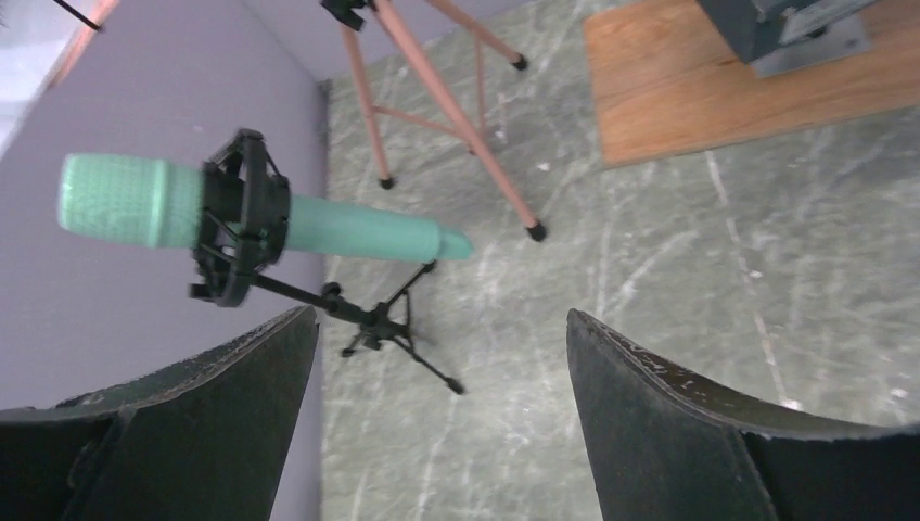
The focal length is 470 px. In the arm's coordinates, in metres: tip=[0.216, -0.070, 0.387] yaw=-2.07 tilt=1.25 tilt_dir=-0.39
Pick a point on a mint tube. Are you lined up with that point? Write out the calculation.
Mint tube: pixel (327, 230)
Going straight down, the gripper lands at: (570, 398)
Offset right in the image ≈ -0.101 m
Offset up in the image ≈ 0.076 m
Image right, in the arm's axes = (cos(yaw), sin(yaw)) = (cos(-2.07), sin(-2.07)) = (-0.479, -0.878)
Image up, in the arm's axes = (-sin(yaw), cos(yaw)) = (0.878, -0.479)
Move = offset right * image right + offset up * image up = -0.101 * (-0.479, -0.878) + 0.076 * (0.878, -0.479) = (0.115, 0.052) m
New position = tip + move = (0.216, -0.070) + (0.115, 0.052) = (0.331, -0.018) m
Distance to move = sqrt(0.115^2 + 0.052^2) = 0.126 m
Lined up (within 0.02 m)? 0.126 >= 0.02, so no
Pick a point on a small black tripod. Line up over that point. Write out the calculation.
Small black tripod: pixel (373, 317)
Going straight down, the gripper lands at: (570, 398)
Offset right in the image ≈ -0.188 m
Offset up in the image ≈ 0.079 m
Image right, in the arm's axes = (cos(yaw), sin(yaw)) = (cos(-2.07), sin(-2.07)) = (-0.479, -0.878)
Image up, in the arm's axes = (-sin(yaw), cos(yaw)) = (0.878, -0.479)
Move = offset right * image right + offset up * image up = -0.188 * (-0.479, -0.878) + 0.079 * (0.878, -0.479) = (0.159, 0.127) m
New position = tip + move = (0.216, -0.070) + (0.159, 0.127) = (0.375, 0.057) m
Distance to move = sqrt(0.159^2 + 0.127^2) = 0.203 m
Lined up before the move (within 0.02 m)? 0.203 >= 0.02, so no
